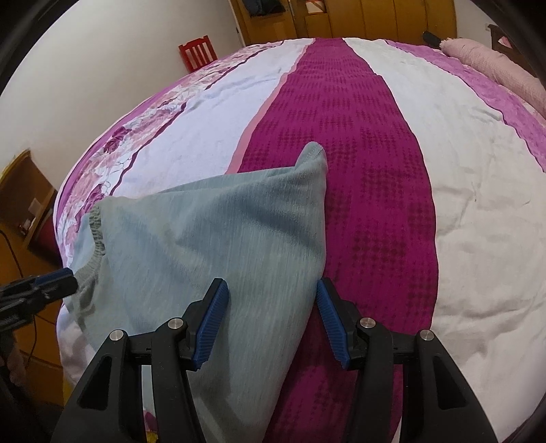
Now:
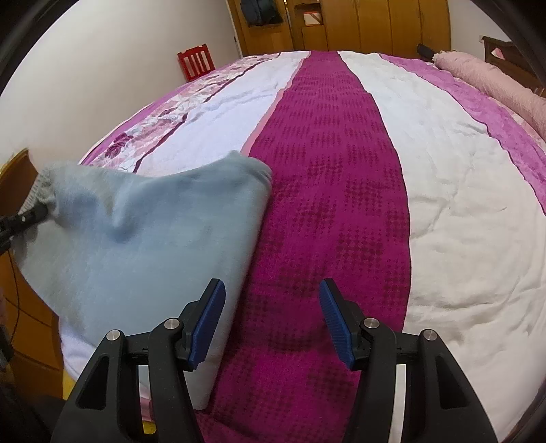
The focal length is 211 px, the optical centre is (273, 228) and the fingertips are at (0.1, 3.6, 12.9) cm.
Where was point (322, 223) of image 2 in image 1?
[336, 218]
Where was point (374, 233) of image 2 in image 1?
[395, 230]
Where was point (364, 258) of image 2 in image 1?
[386, 260]
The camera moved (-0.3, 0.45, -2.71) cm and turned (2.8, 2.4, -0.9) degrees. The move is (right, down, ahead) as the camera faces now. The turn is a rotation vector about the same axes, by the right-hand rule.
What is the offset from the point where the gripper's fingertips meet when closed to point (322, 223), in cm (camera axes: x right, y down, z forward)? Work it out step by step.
Match in image 1: (336, 218)
Lens distortion: small
With the camera's turn undone = (336, 218) rotated by (-2.8, -2.4, 0.9) degrees = (326, 229)
Parallax in y = 229 − 223 = 6 px, too small to triangulate
Depth by eye ≈ 17.3 cm
Right of the camera ≈ 4.2 cm
Down from the camera ≈ -0.4 cm
Offset = (right, down, depth) − fingertips = (4.2, -0.4, 17.3) − (0.1, 3.6, 12.9) = (4.1, -4.0, 4.4) cm
Would the fingertips close on that exact spot? no
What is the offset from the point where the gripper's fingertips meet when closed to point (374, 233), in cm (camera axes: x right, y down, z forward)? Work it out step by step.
Match in image 1: (395, 230)
Lens distortion: too large to triangulate
Depth by eye ≈ 15.7 cm
Right of the camera ≈ 8.2 cm
Down from the camera ≈ 0.4 cm
Offset = (right, down, depth) − fingertips = (8.2, 0.4, 15.7) − (0.1, 3.6, 12.9) = (8.1, -3.2, 2.8) cm
Would the fingertips close on that exact spot? no
